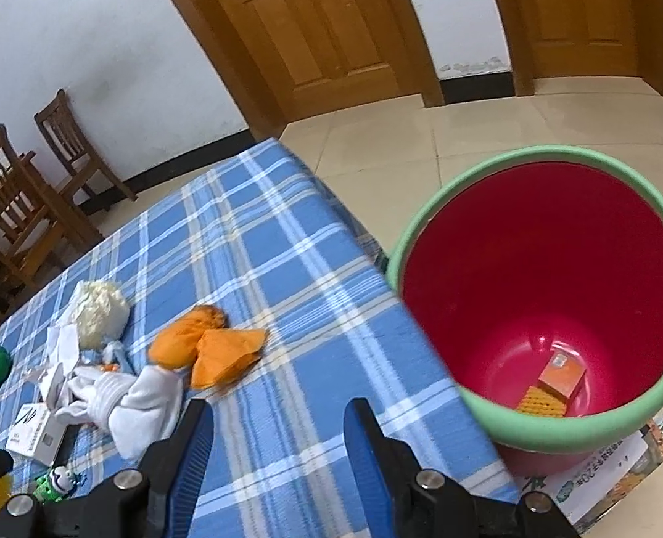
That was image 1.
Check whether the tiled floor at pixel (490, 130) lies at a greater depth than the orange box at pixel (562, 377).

Yep

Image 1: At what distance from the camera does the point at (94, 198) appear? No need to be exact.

Approximately 2.3 m

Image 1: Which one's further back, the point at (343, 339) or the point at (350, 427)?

The point at (343, 339)

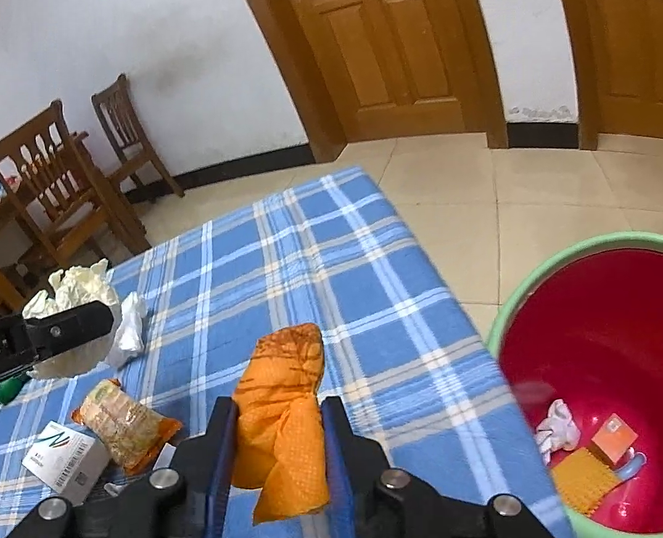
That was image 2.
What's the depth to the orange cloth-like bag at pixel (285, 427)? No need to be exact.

Approximately 0.1 m

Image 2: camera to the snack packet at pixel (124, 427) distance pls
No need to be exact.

Approximately 0.2 m

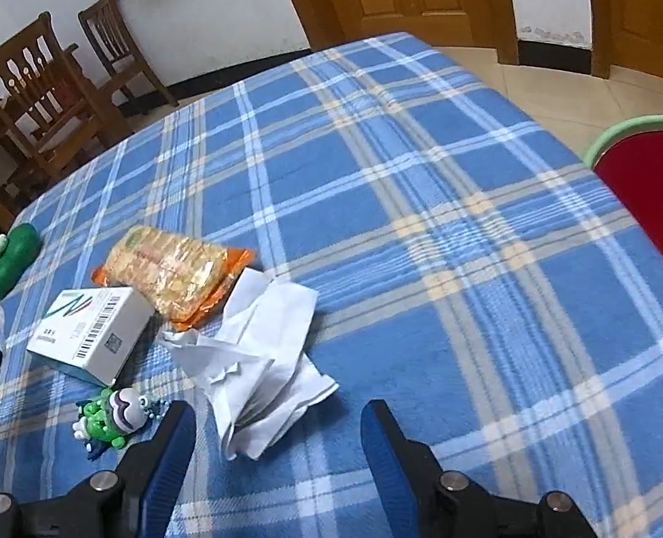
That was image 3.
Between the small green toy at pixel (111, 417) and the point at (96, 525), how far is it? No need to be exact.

Approximately 0.1 m

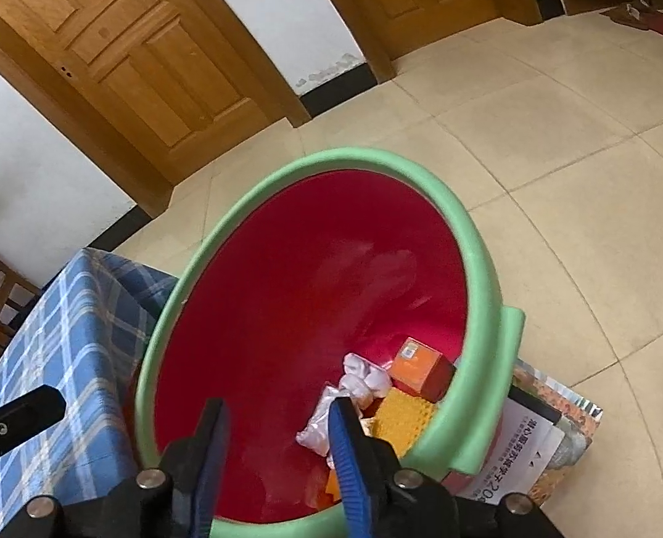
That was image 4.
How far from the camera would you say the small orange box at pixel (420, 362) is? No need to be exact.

Approximately 0.4 m

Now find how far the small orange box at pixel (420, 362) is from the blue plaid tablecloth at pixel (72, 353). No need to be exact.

Approximately 0.3 m

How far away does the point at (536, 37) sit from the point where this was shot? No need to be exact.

Approximately 1.3 m

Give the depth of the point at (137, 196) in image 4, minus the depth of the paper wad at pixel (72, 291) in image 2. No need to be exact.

1.6 m

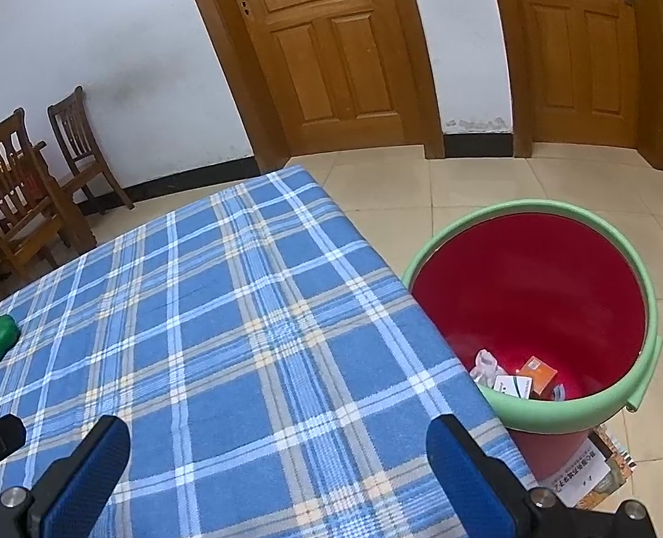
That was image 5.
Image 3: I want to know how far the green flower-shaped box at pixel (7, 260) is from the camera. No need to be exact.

Approximately 0.3 m

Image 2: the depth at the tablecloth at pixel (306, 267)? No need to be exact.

Approximately 0.3 m

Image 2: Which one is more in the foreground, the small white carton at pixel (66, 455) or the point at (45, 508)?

The point at (45, 508)

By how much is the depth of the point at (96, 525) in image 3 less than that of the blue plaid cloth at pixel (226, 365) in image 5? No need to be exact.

0.2 m

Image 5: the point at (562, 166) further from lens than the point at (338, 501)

Yep

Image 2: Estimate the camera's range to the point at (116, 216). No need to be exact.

Approximately 1.5 m

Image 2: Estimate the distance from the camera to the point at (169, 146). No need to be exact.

Approximately 2.2 m

